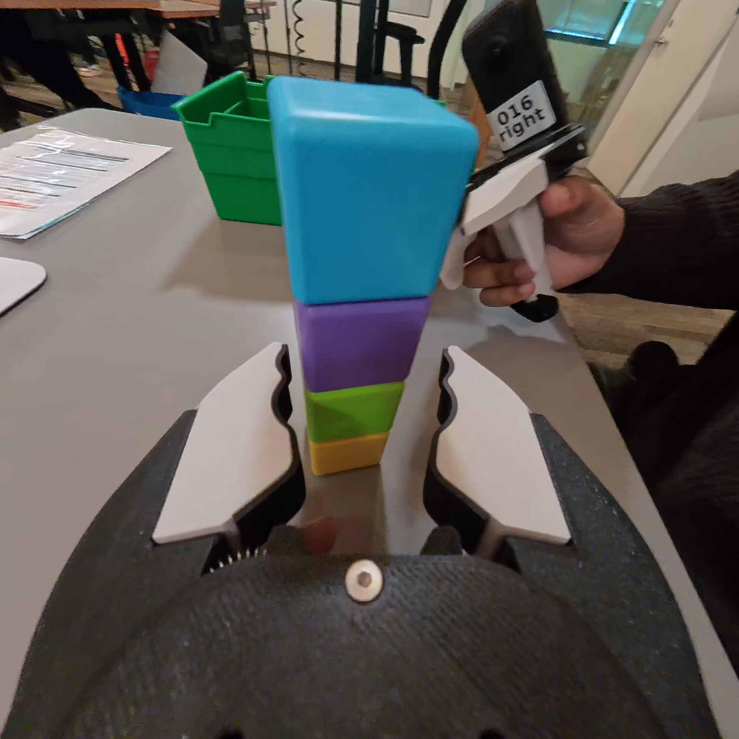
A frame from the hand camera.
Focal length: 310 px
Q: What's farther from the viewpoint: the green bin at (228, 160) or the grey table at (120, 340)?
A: The green bin.
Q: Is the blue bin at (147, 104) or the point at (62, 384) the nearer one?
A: The point at (62, 384).
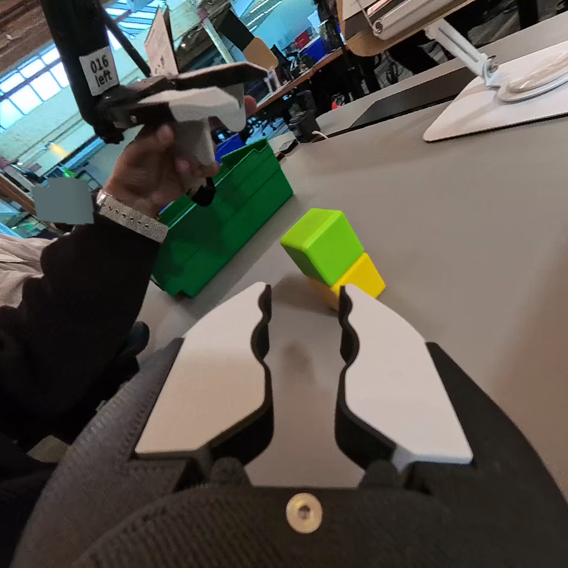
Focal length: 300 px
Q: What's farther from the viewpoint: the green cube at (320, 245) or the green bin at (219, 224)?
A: The green bin.
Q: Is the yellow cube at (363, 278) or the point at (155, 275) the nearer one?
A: The yellow cube at (363, 278).
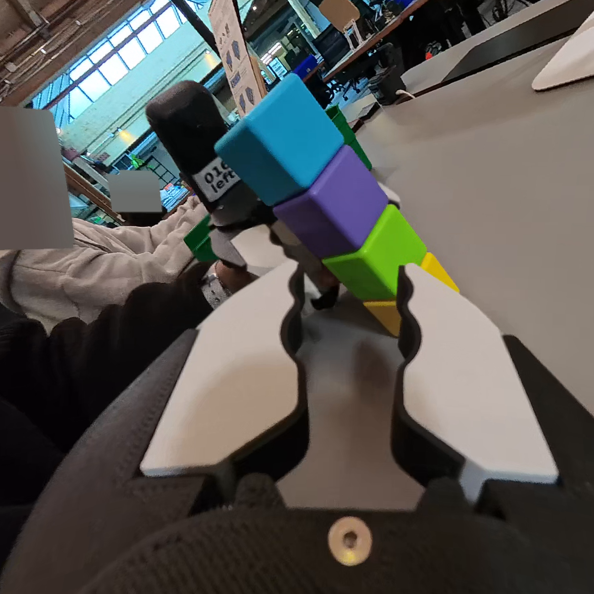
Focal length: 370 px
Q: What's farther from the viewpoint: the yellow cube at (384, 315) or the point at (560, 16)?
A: The point at (560, 16).
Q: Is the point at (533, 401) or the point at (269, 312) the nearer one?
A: The point at (533, 401).
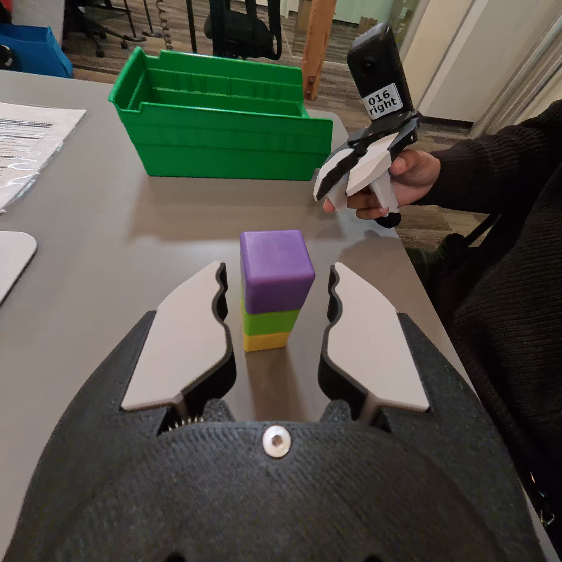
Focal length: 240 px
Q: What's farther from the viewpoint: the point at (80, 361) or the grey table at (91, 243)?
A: The grey table at (91, 243).
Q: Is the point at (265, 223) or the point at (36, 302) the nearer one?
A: The point at (36, 302).
